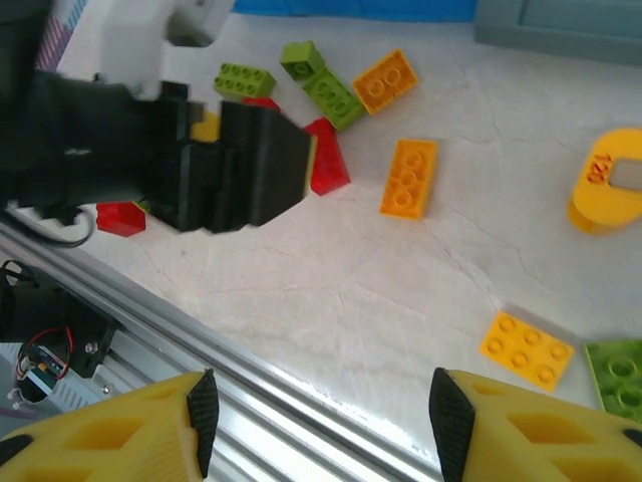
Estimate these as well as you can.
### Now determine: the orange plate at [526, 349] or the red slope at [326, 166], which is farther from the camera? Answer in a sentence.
When the orange plate at [526, 349] and the red slope at [326, 166] are compared by camera distance, the farther is the red slope.

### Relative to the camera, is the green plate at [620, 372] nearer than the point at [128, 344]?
Yes

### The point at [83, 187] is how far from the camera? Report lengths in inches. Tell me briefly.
The point at [83, 187] is at a depth of 6.5 inches.

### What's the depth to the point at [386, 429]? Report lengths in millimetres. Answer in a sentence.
The distance between the lens and the point at [386, 429] is 292 millimetres.

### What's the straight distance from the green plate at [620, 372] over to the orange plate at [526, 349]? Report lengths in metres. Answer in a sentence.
The Euclidean distance from the green plate at [620, 372] to the orange plate at [526, 349] measures 0.049 metres.

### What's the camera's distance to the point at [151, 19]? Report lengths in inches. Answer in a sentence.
Along the camera's viewing axis, the point at [151, 19] is 6.7 inches out.

